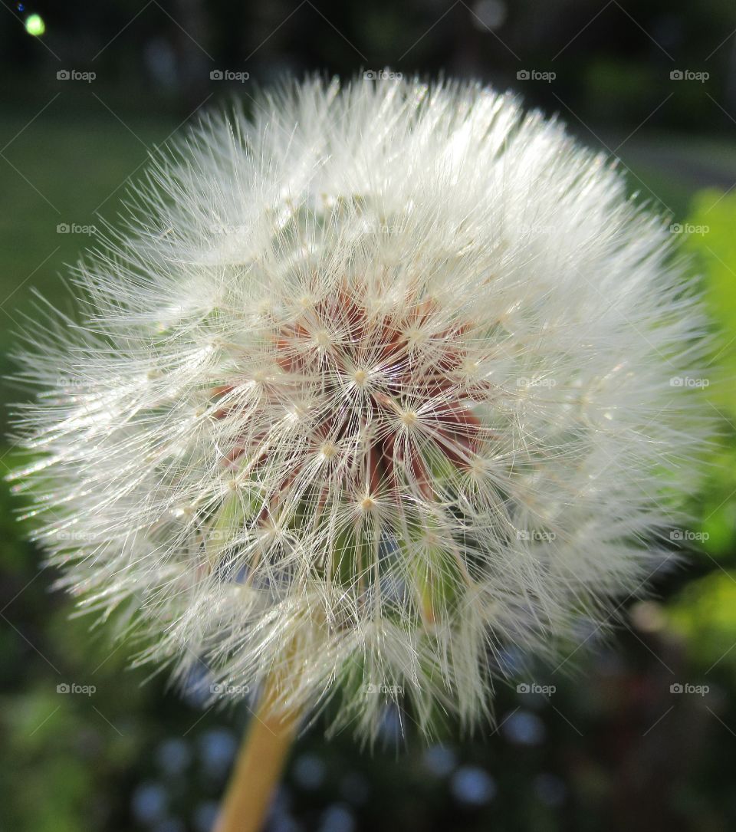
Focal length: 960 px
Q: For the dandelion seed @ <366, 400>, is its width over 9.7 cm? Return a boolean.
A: False
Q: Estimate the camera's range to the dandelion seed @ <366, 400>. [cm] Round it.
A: Roughly 6 cm from the viewpoint.
